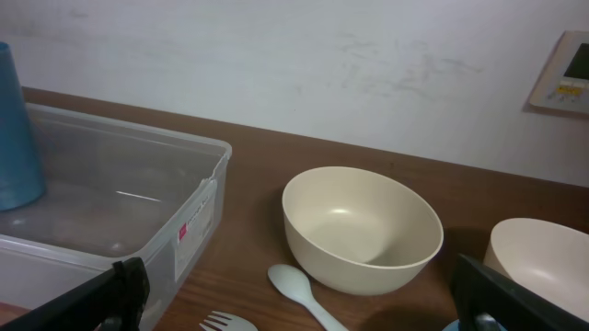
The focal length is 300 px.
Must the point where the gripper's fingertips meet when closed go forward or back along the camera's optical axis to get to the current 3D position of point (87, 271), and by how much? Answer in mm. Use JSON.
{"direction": "forward", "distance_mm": 89}

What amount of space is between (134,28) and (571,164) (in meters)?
0.910

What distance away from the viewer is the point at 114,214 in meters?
0.351

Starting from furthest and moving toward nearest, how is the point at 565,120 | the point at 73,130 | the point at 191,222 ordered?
the point at 565,120, the point at 73,130, the point at 191,222

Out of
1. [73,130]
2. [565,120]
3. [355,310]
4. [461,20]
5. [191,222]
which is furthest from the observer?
[565,120]

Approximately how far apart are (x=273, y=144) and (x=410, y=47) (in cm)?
30.7

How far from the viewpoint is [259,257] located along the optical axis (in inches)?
12.76

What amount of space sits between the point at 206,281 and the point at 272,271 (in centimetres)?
6.5

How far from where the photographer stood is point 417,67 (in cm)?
54.7

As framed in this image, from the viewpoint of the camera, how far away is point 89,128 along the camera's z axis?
1.139ft

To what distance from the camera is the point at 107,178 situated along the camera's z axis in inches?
14.91

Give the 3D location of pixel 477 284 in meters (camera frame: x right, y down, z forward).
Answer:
(0.051, 0.033, 0.082)

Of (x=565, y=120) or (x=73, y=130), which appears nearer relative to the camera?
(x=73, y=130)

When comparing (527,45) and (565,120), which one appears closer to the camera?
(527,45)

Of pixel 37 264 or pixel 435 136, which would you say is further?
pixel 435 136

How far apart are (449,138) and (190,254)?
1.779 feet

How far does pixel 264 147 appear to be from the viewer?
568mm

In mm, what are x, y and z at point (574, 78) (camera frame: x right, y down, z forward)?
(491, -149, 514)

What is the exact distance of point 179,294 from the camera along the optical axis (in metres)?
0.273

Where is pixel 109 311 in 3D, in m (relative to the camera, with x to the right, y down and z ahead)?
(-0.048, 0.039, 0.078)

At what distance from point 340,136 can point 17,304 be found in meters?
0.536

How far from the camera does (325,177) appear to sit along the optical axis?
1.243 ft

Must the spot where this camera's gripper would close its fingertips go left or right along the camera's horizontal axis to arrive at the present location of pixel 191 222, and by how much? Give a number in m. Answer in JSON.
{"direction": "left", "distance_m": 0.083}

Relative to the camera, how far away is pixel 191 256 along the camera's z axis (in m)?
0.283

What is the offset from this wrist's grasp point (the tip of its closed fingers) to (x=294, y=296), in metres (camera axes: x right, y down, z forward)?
(0.002, 0.090, 0.186)

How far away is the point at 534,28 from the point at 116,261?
664 mm

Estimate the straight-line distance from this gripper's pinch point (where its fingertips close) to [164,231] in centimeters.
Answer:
14.5
